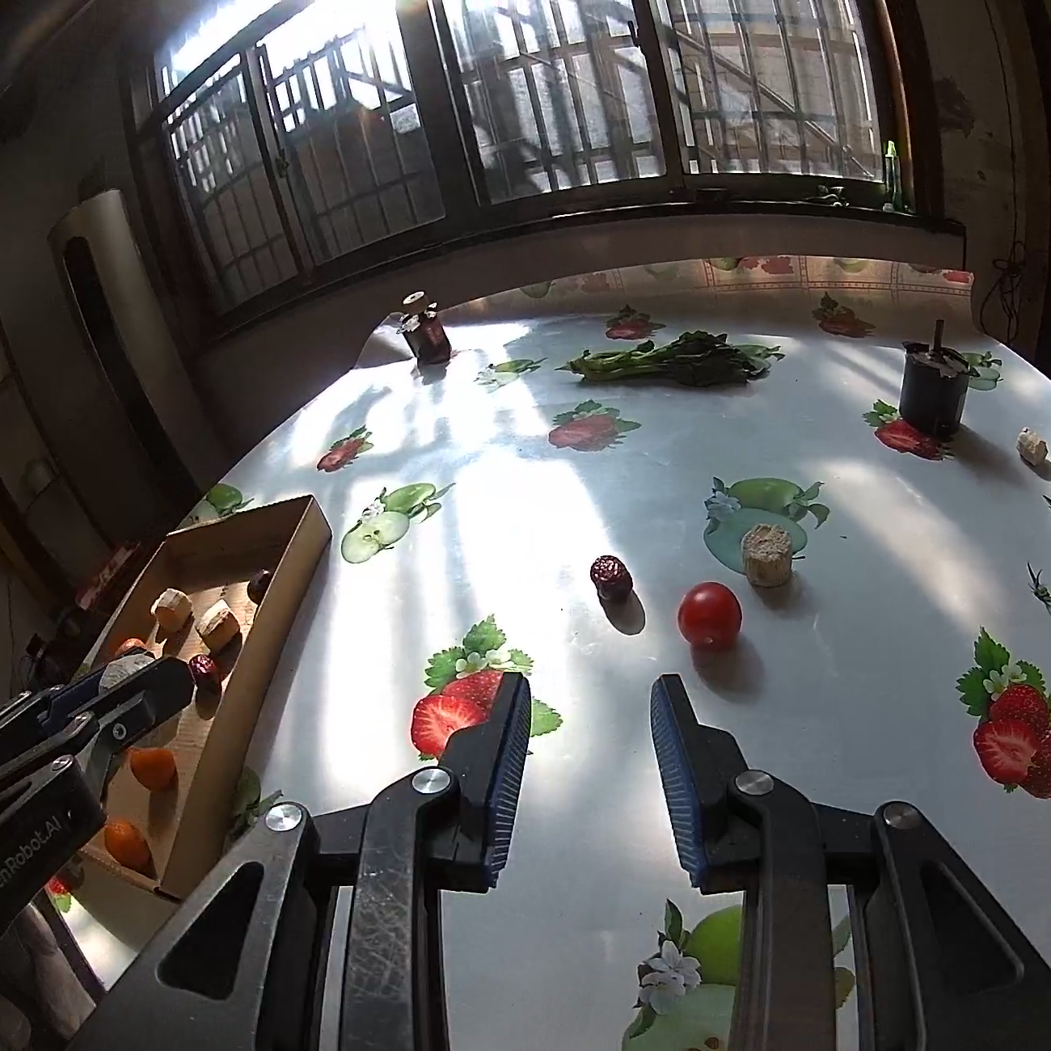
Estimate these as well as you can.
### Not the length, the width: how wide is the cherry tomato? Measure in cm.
3.0 cm

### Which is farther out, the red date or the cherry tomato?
the red date

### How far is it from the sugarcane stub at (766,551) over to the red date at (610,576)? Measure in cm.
8.1 cm

